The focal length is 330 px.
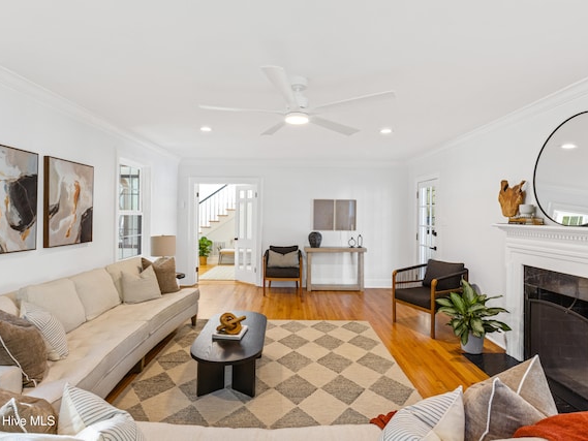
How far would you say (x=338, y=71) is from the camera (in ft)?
7.54

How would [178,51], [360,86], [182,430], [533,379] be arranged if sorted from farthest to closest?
[360,86], [178,51], [182,430], [533,379]

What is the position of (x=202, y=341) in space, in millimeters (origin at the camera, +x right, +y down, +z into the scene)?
(-733, 963, 2588)

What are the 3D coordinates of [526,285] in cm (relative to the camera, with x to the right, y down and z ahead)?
(220, 62, 311)

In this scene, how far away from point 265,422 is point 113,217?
9.95 ft

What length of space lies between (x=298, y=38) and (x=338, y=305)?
4.05 metres

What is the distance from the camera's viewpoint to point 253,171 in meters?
6.22

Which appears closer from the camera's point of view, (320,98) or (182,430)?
(182,430)

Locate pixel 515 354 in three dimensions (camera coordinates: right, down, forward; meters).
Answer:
(2.17, 1.32, 3.21)

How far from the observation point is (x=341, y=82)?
247 centimetres

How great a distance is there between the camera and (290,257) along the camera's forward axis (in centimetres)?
583

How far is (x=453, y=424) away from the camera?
1.08 meters

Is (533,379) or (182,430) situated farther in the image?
(182,430)

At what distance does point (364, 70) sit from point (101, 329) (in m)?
2.85

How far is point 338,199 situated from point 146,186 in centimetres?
338

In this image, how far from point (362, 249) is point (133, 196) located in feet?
12.5

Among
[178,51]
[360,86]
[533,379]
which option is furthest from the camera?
[360,86]

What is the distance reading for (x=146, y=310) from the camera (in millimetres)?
3135

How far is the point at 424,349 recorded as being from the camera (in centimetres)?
343

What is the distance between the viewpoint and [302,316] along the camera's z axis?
449 centimetres

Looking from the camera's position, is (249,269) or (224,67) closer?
(224,67)

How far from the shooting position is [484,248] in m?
3.82

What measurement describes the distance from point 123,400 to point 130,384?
22 cm
